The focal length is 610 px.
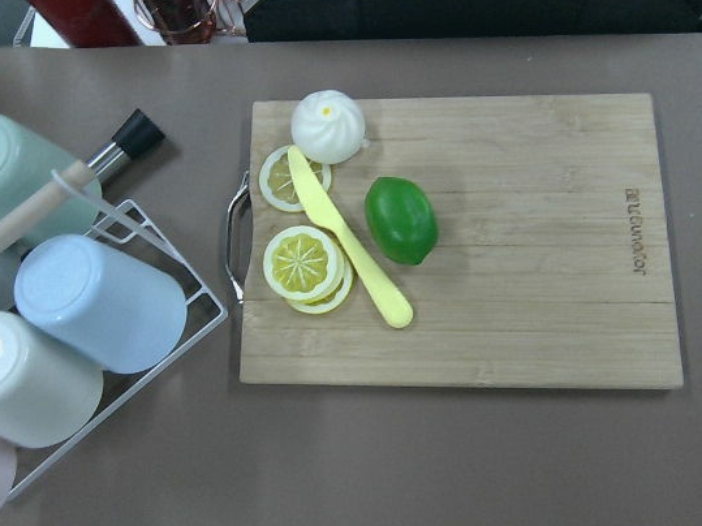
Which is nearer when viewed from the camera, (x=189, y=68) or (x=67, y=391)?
(x=67, y=391)

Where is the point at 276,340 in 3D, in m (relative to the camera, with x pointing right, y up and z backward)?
(-0.058, -0.060, -0.471)

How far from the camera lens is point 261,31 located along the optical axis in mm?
552

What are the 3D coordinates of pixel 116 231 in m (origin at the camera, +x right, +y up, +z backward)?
(-0.200, 0.027, -0.522)

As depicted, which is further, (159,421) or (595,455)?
(159,421)

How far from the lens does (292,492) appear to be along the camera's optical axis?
0.455 m

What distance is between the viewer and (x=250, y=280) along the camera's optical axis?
0.486 metres

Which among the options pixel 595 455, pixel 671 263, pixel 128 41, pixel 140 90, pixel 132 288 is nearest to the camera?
pixel 132 288

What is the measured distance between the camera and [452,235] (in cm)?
48.3

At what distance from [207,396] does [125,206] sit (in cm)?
17.8

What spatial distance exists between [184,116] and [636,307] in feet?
1.345

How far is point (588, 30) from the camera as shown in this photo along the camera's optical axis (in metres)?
0.538

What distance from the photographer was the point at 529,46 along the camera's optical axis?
53.8 centimetres

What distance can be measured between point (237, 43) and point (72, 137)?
17.1 cm

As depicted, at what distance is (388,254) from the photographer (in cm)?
46.0

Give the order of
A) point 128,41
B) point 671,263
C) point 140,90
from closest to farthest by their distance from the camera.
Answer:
point 671,263
point 140,90
point 128,41

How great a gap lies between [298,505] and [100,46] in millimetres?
457

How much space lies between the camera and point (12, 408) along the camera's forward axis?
0.343 metres

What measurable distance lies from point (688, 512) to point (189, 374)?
38.9 centimetres

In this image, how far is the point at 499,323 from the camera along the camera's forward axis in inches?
18.17

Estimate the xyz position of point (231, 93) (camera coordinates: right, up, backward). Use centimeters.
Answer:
(-10.7, 15.2, -54.7)

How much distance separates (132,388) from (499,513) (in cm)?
29.6

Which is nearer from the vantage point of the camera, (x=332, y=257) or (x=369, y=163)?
(x=332, y=257)
